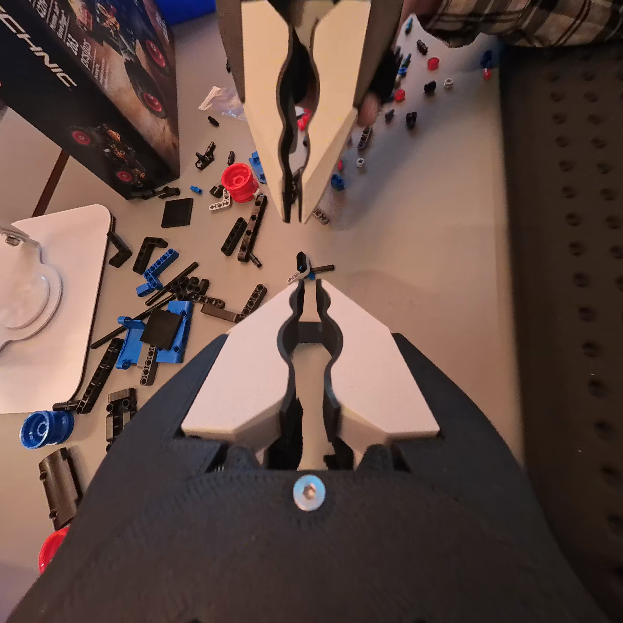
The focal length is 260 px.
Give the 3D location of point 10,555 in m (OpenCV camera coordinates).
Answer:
(-0.249, 0.202, 0.216)

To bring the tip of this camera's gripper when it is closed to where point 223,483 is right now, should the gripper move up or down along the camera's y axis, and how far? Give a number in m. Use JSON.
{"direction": "down", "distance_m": 0.049}

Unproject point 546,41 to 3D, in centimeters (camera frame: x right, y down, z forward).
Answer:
(18.9, -21.7, 20.9)

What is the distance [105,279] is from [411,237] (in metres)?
0.31

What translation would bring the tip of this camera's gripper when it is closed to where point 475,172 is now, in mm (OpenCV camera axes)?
(140, -103, 71)

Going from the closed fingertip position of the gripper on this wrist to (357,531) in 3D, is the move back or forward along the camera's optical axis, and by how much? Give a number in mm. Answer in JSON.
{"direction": "back", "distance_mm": 107}

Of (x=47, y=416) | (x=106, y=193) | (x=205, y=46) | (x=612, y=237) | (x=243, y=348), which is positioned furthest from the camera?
(x=205, y=46)

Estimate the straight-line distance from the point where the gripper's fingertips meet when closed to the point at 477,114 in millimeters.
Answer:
238

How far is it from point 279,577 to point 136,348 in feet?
0.84

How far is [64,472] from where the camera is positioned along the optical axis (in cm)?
21.7

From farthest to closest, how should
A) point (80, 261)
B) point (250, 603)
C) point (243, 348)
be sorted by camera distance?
point (80, 261), point (243, 348), point (250, 603)

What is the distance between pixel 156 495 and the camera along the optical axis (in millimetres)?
52

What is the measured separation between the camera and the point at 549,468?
0.487ft

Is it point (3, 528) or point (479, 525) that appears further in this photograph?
point (3, 528)

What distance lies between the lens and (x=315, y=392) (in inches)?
7.94

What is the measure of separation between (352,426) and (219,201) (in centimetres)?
27.4

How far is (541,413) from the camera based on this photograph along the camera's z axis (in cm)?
15.7

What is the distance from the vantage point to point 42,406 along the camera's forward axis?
0.24 meters

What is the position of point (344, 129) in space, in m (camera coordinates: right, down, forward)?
(0.018, -0.097, 0.139)

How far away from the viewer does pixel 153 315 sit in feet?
0.78

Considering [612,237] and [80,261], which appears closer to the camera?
[612,237]

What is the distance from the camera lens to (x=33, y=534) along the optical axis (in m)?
0.22

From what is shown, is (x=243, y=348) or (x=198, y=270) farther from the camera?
(x=198, y=270)

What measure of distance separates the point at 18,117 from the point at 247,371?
2.034 feet

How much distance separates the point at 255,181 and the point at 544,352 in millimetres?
272

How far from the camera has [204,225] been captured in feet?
0.88

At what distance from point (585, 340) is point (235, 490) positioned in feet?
0.68
